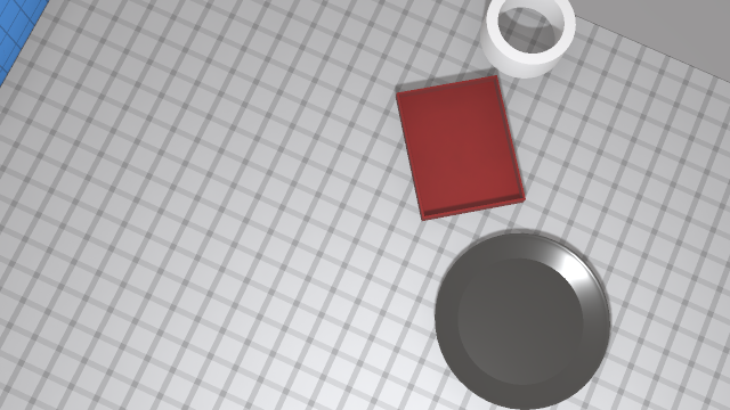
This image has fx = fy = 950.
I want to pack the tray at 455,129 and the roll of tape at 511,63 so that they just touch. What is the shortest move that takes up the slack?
1.2 cm.
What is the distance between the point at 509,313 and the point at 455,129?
22.0 cm.
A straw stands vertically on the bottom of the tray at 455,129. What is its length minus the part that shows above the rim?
1.4 cm.
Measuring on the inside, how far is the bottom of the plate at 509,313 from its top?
1.1 cm.
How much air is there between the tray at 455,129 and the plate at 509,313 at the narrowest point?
3.4 cm.
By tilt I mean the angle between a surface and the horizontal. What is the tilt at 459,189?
0 deg.
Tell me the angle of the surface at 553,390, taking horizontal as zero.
22 deg.
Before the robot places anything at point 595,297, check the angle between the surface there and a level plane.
24 deg.
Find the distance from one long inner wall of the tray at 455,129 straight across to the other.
11.4 cm.
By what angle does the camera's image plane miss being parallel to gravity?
79 deg.
